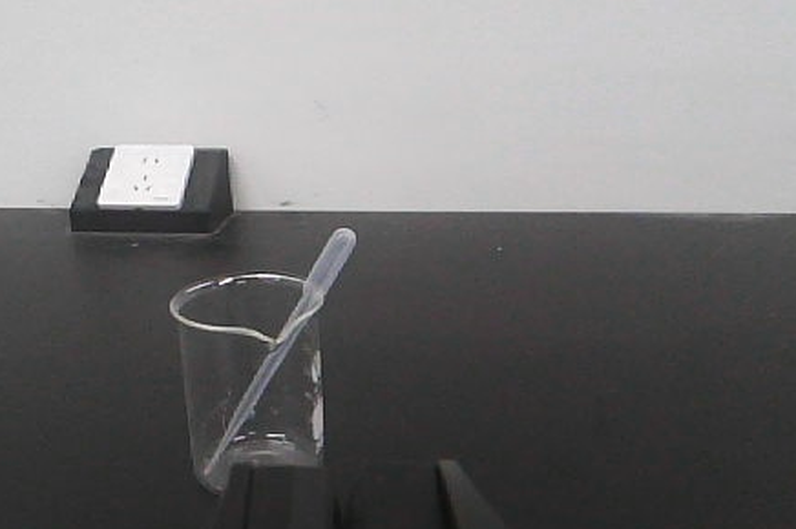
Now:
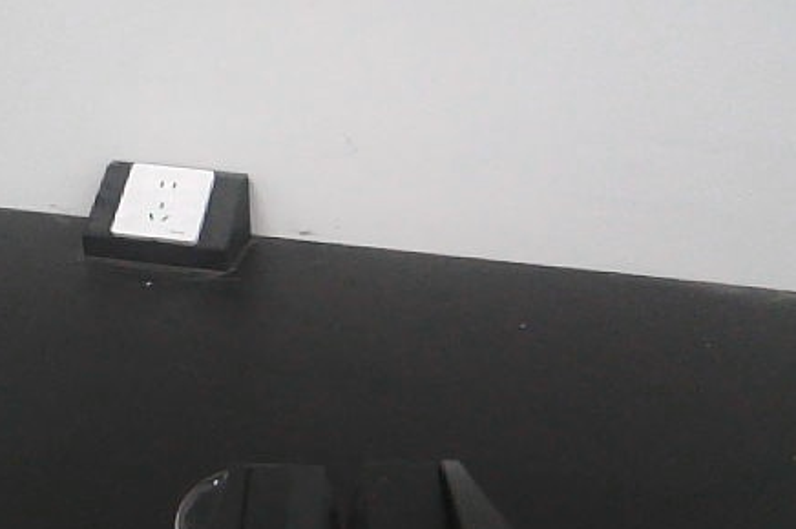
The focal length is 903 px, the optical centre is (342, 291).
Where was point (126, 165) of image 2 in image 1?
[109, 149]
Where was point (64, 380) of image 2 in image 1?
[55, 308]
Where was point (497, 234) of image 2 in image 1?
[471, 186]
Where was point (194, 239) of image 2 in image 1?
[178, 204]
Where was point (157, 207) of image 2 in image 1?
[141, 179]
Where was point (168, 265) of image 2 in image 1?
[154, 232]
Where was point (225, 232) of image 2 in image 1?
[207, 197]
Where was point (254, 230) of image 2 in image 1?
[236, 205]
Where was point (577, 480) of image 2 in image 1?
[562, 342]
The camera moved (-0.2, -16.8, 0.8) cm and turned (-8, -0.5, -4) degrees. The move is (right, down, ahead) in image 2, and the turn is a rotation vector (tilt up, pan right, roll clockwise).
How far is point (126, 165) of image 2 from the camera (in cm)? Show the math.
Same point in image 1: (109, 149)
Lens distortion: small
Corrected for the turn = (109, 149) rotated by (8, 0.5, 4) degrees = (125, 0)
Shift in y = 0 - 165 = -165 px
Pixels from centre = 0 - 291 = -291 px
Depth = (focal length × move down - pixels from centre × move ahead) / shift = (903 × (-16.8) - (-291) × 0.8) / (-165) = (-15170.4 - (-232.8)) / (-165) = -14937.6 / (-165) = 90.5 cm
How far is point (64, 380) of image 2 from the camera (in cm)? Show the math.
Same point in image 1: (55, 308)
Lens distortion: small
Corrected for the turn = (55, 308) rotated by (8, 0.5, 4) degrees = (65, 162)
Shift in y = 162 - 380 = -218 px
Pixels from centre = 162 - 291 = -129 px
Depth = (focal length × move down - pixels from centre × move ahead) / shift = (903 × (-16.8) - (-129) × 0.8) / (-218) = (-15170.4 - (-103.2)) / (-218) = -15067.2 / (-218) = 69.1 cm
